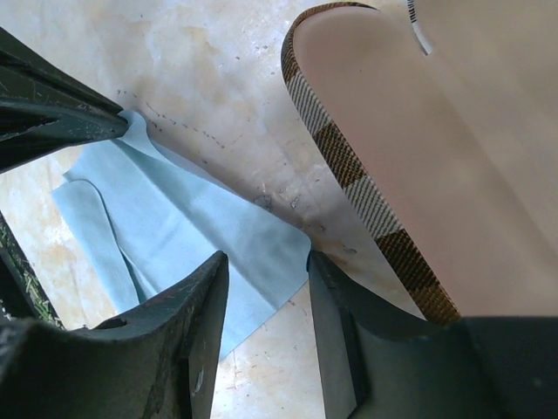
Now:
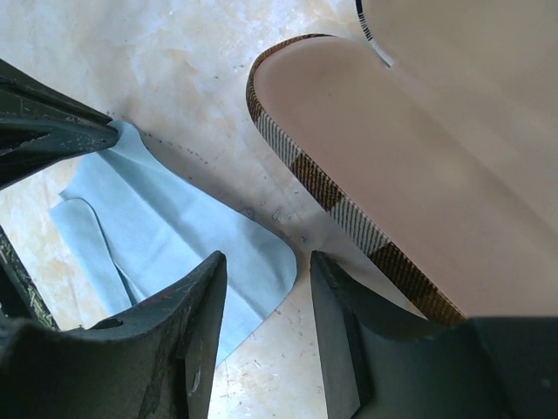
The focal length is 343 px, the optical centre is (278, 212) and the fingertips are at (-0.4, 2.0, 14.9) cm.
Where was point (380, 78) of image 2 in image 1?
[415, 65]
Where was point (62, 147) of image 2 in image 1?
[69, 134]
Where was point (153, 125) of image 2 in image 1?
[167, 106]
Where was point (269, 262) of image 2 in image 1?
[284, 252]
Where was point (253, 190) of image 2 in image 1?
[271, 177]
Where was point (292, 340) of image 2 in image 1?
[305, 331]
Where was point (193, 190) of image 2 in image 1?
[206, 176]
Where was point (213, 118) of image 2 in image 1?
[232, 100]
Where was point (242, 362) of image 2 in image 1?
[252, 354]
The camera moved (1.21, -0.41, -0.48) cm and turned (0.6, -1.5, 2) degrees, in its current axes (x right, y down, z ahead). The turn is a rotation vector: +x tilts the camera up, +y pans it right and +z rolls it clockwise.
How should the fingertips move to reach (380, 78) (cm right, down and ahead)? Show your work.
In image 1: (415, 65)
Lens distortion: small
Without the rotation = (415, 65) rotated by (-0.6, 1.5, -2) degrees = (420, 63)
Shift in x = 420 − 380 = 40 px
Pixels from centre = 420 − 278 = 142 px
Depth = (focal length × move right − pixels from centre × move ahead) / shift = (343 × 1.21 − 142 × (-0.48)) / 40 = (415.03 − (-68.16)) / 40 = 483.19 / 40 = 12.1 cm
Right of the camera = (x − centre x) × depth / focal length = (380 − 278) × 12.1 / 343 = 3.6 cm
Down from the camera = (y − centre y) × depth / focal length = (78 − 212) × 12.1 / 343 = -4.7 cm
From the fingertips = (right, down, depth) − fingertips = (3.6, -4.7, 12.1) − (-0.4, 2.0, 14.9) = (4.0, -6.7, -2.8) cm
Between the fingers? no
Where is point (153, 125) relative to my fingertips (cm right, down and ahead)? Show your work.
In image 1: (167, 106)
Lens distortion: small
Without the rotation = (167, 106) rotated by (-0.6, 1.5, -2) degrees = (174, 115)
Shift in x = 174 − 153 = 21 px
Pixels from centre = 174 − 278 = -104 px
Depth = (focal length × move right − pixels from centre × move ahead) / shift = (343 × 1.21 − (-104) × (-0.48)) / 21 = (415.03 − 49.92) / 21 = 365.11 / 21 = 17.4 cm
Right of the camera = (x − centre x) × depth / focal length = (153 − 278) × 17.4 / 343 = -6.3 cm
Down from the camera = (y − centre y) × depth / focal length = (125 − 212) × 17.4 / 343 = -4.4 cm
From the fingertips = (right, down, depth) − fingertips = (-6.3, -4.4, 17.4) − (-0.4, 2.0, 14.9) = (-5.9, -6.4, 2.5) cm
Between the fingers? no
